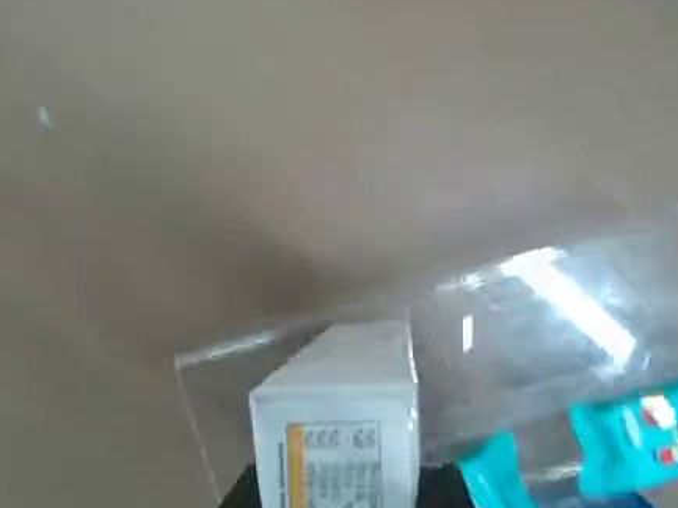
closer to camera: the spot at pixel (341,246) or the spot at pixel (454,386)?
The spot at pixel (454,386).
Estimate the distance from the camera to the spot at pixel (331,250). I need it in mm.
443 mm.
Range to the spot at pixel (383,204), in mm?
438 mm.
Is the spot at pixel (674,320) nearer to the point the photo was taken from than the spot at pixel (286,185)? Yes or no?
Yes.
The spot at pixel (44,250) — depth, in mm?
464 mm.
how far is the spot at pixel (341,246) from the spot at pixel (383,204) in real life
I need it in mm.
43 mm.
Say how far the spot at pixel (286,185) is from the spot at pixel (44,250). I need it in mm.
184 mm.
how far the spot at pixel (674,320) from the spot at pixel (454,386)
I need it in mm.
111 mm.
